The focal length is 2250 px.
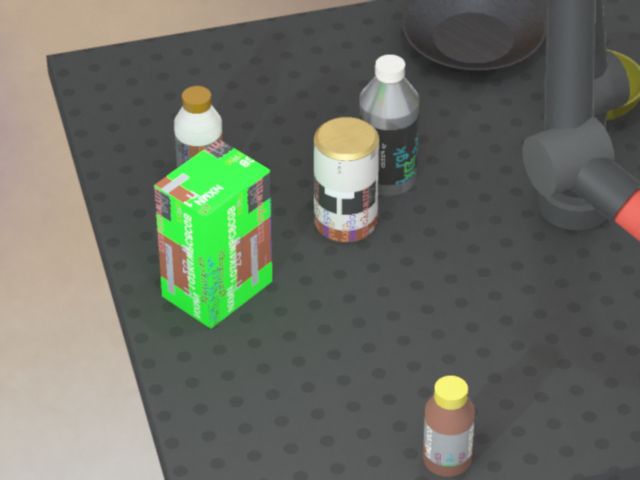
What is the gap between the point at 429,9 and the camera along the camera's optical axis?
2619 millimetres

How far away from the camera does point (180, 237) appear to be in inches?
87.03

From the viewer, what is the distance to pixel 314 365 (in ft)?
7.31

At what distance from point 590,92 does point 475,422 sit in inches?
13.21

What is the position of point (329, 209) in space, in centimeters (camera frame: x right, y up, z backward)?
(1.0, 3.1, -232.5)

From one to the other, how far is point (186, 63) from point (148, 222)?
26.6 cm

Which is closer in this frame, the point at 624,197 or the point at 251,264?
the point at 624,197

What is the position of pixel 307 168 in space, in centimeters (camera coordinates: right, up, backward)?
(-1.4, 7.7, -243.9)

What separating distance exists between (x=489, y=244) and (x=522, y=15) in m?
0.37

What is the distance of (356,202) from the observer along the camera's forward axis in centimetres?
231.3

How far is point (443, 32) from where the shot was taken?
2604 mm

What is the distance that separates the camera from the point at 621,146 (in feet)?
8.09

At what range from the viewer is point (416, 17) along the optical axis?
2.60m

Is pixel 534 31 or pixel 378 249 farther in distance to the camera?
pixel 534 31

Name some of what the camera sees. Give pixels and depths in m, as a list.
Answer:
- plate [475,31]: 2.605 m
- can [346,179]: 2.289 m

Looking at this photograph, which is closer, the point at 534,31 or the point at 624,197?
the point at 624,197

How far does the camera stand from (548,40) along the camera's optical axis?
7.049 feet

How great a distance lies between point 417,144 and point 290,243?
0.17m
